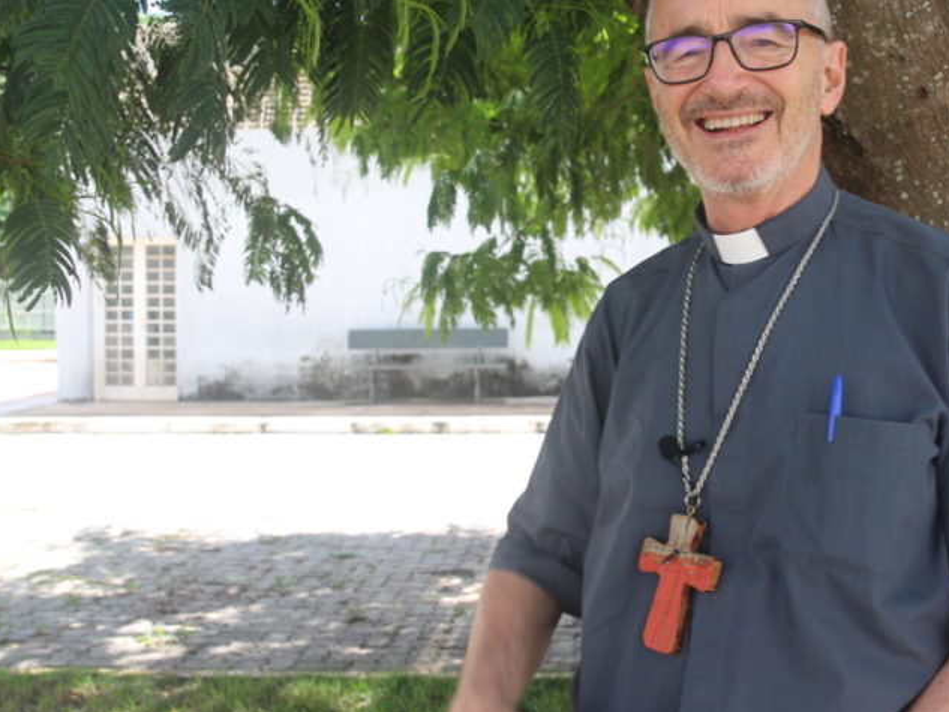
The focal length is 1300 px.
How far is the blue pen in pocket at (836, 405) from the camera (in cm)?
164.6
